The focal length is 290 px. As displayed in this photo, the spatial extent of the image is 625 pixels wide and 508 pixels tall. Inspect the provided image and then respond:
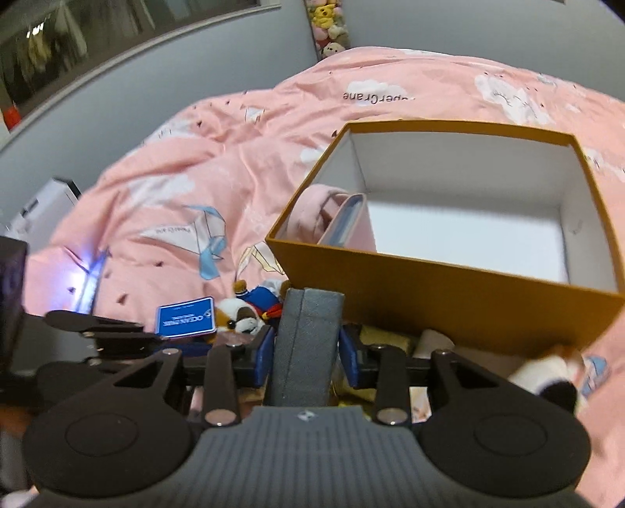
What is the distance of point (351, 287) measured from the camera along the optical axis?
0.243 metres

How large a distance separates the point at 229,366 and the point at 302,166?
398mm

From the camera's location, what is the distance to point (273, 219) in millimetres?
416

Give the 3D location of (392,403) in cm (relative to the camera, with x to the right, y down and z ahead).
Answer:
(2.1, 3.4, 6.4)

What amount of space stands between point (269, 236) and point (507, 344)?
0.229m

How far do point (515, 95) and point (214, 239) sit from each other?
76.6 centimetres

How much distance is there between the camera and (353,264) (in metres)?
0.215

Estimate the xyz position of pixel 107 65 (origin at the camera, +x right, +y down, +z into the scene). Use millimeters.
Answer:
(-951, -952, 883)

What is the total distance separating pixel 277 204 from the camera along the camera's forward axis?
0.425m

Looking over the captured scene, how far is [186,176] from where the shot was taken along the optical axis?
416 millimetres

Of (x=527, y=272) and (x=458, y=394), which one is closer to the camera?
(x=458, y=394)

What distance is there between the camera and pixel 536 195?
0.277 m

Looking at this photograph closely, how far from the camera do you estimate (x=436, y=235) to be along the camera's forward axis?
1.083ft

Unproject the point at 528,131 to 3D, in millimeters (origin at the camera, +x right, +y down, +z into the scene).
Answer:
(241, -147, 225)

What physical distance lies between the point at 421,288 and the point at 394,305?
0.128ft

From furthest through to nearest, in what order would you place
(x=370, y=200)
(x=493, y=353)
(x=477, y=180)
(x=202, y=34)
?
(x=202, y=34)
(x=370, y=200)
(x=477, y=180)
(x=493, y=353)

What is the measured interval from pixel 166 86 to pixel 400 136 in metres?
1.423

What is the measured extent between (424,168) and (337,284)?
214mm

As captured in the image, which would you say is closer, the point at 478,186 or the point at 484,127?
the point at 484,127

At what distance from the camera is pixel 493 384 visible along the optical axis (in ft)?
0.216

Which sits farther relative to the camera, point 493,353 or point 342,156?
point 342,156

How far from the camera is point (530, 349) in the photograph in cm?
18.4

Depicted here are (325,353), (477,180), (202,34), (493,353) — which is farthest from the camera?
(202,34)
